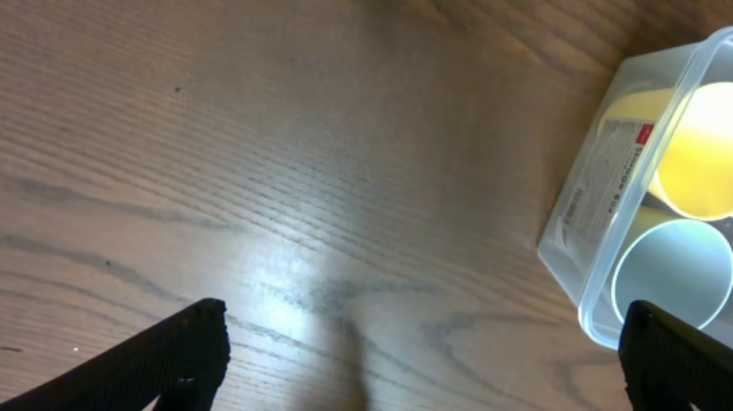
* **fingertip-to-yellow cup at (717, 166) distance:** 24.8 centimeters.
